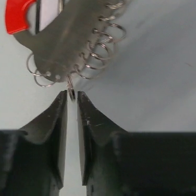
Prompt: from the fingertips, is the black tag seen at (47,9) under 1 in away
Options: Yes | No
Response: No

